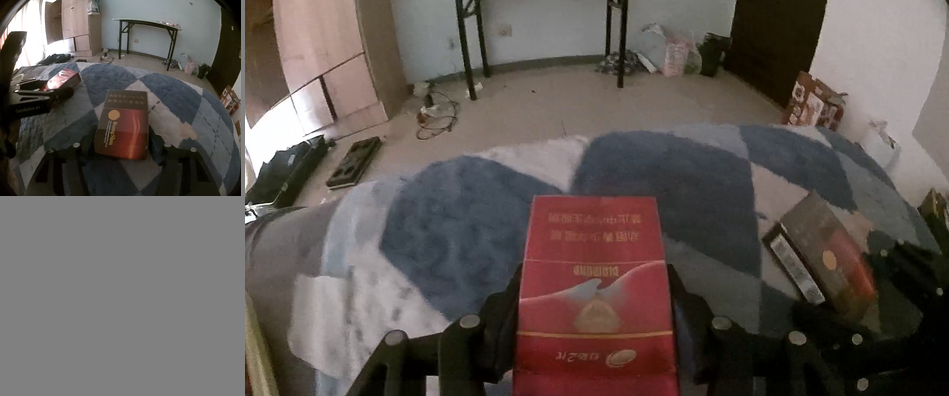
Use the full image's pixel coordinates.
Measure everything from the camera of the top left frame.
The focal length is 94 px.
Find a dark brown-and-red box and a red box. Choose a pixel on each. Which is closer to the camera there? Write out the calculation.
Dark brown-and-red box: pixel (123, 126), depth ≈ 9.9 cm
Red box: pixel (63, 80), depth ≈ 16.4 cm
Depths: 9.9 < 16.4
Closer to the camera: dark brown-and-red box
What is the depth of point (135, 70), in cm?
23.9
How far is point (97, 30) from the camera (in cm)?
148.7
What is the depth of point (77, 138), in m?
0.117
